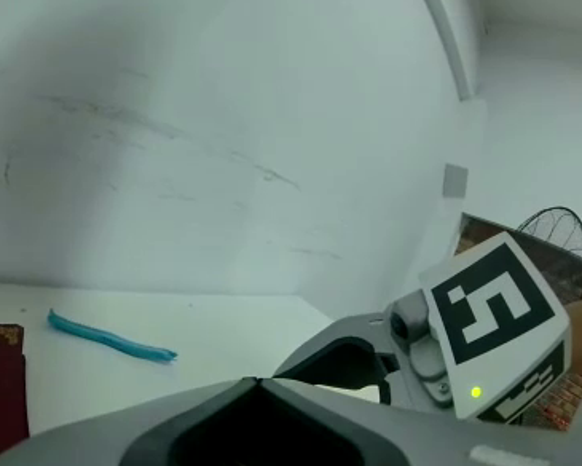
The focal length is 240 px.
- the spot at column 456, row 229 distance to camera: 1.43 m
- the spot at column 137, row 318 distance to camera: 0.29 m
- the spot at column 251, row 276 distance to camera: 0.54 m
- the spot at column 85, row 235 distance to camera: 0.28 m
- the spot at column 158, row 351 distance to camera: 0.23 m
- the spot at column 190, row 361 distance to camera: 0.26 m
